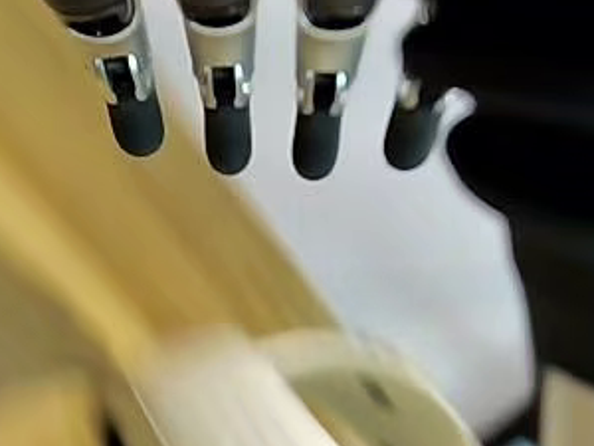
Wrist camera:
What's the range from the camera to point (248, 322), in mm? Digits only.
242
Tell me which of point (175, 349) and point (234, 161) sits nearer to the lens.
point (234, 161)
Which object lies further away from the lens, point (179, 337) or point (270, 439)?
point (179, 337)
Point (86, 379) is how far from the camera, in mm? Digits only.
207
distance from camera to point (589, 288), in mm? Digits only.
70
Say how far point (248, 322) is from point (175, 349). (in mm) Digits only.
30
